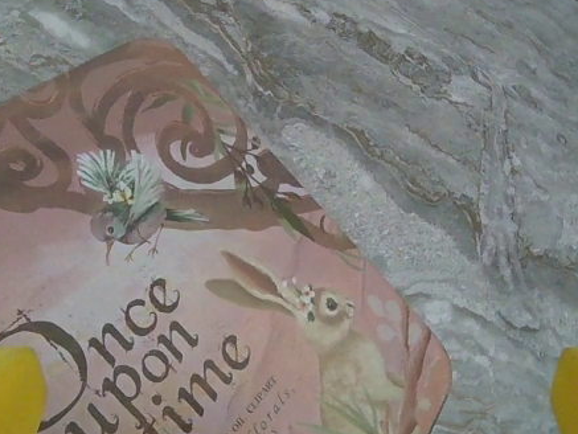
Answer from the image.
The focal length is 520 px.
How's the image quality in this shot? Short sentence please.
It's a bit soft and the colours look muted, but the large lettering is readable.
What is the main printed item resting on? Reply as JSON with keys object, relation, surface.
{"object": "pink illustrated item", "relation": "on", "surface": "grey marbled surface"}
Distance of the spot at pixel (413, 23) from the lens?
It's about 43.3 centimetres away.
How much distance separates the camera from the pink picture box located at (124, 301)?
Depth: 15.4 centimetres.
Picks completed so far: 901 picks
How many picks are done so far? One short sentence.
901 picks are done so far.
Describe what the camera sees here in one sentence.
A pink item with rounded corners, printed with a bird, a rabbit and the words "Once upon time", lies on a grey marbled stone-look surface, with yellow gripper tips at the left and right edges.
